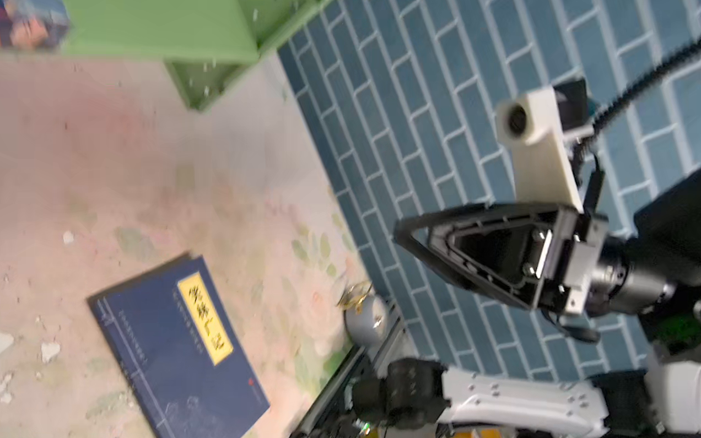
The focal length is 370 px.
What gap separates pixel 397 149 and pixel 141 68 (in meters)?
0.50

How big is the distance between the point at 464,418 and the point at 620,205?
0.43 metres

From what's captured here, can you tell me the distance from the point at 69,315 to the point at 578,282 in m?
0.37

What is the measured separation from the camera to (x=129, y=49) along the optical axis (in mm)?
269

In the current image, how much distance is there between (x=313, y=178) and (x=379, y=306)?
25.5cm

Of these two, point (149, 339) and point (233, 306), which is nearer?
point (149, 339)

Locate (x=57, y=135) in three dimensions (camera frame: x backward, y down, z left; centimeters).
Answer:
(-31.7, -7.4, 27.1)

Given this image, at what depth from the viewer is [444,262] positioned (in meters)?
0.26

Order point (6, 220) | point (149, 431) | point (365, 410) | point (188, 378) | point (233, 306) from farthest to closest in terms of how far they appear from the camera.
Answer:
1. point (365, 410)
2. point (233, 306)
3. point (188, 378)
4. point (149, 431)
5. point (6, 220)

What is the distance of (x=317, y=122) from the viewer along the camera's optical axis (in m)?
0.85

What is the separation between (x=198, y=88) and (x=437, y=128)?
0.46m

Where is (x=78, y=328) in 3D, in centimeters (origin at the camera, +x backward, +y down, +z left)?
(-26.9, 8.4, 22.8)

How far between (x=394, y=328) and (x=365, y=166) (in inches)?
13.11

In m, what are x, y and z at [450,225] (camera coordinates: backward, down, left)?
(-0.253, 0.006, -0.061)

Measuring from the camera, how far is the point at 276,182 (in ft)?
2.01

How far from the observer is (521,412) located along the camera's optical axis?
47.5cm

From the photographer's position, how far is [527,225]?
249 millimetres

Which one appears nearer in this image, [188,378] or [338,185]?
[188,378]

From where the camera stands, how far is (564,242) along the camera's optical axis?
245mm

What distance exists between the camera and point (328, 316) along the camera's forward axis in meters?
0.61

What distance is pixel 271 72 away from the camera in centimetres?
71.7

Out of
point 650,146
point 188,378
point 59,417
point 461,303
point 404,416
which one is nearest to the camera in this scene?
point 59,417

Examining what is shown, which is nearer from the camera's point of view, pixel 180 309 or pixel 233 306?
pixel 180 309
